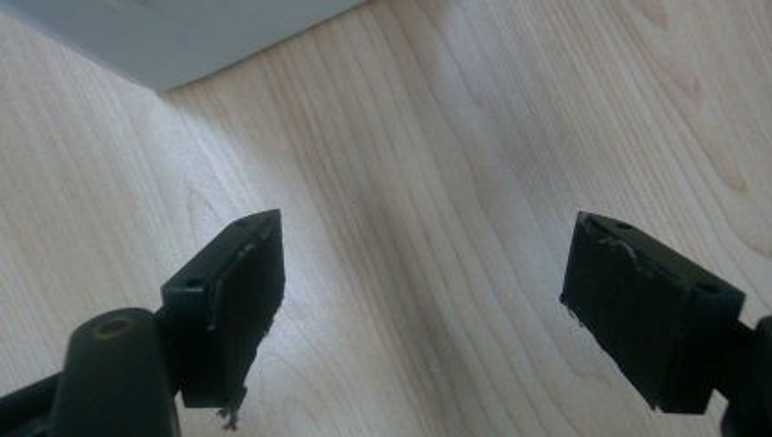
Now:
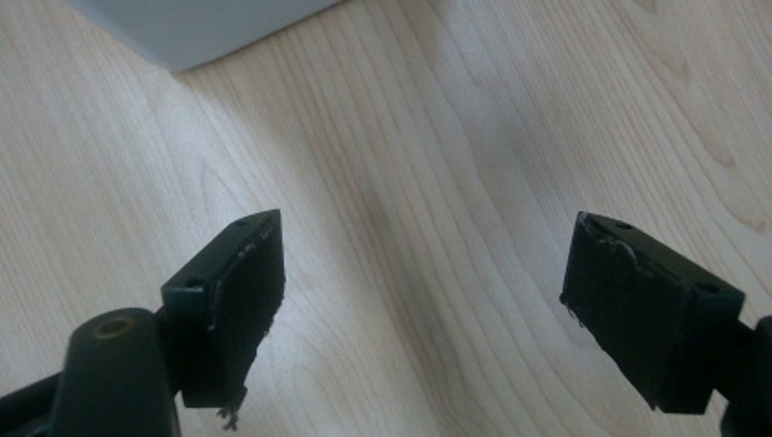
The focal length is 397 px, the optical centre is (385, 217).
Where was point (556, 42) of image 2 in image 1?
[561, 59]
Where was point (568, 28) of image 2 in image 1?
[575, 44]
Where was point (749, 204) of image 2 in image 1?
[760, 230]
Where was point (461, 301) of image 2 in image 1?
[459, 331]
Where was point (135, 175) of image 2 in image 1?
[119, 200]
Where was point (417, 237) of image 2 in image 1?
[414, 265]
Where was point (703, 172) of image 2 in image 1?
[713, 196]
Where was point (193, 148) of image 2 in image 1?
[180, 171]
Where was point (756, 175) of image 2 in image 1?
[768, 200]
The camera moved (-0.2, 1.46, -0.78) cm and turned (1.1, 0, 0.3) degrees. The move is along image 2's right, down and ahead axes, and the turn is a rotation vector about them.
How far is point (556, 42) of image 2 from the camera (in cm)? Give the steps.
Same point in image 1: (561, 59)
Lens distortion: small
Corrected for the turn = (561, 59) rotated by (-1.1, 0, -0.3) degrees = (559, 67)
Shift in y = 67 − 42 = 25 px
Pixels from centre = 67 − 217 = -150 px
Depth = (focal length × move down − pixels from centre × move ahead) / shift = (397 × 1.46 − (-150) × (-0.78)) / 25 = (579.62 − 117) / 25 = 462.62 / 25 = 18.5 cm
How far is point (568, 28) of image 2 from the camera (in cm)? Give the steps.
Same point in image 1: (575, 44)
Lens distortion: small
Corrected for the turn = (575, 44) rotated by (-1.1, 0, -0.3) degrees = (573, 52)
Shift in y = 52 − 28 = 24 px
Pixels from centre = 52 − 217 = -165 px
Depth = (focal length × move down − pixels from centre × move ahead) / shift = (397 × 1.46 − (-165) × (-0.78)) / 24 = (579.62 − 128.7) / 24 = 450.92 / 24 = 18.8 cm
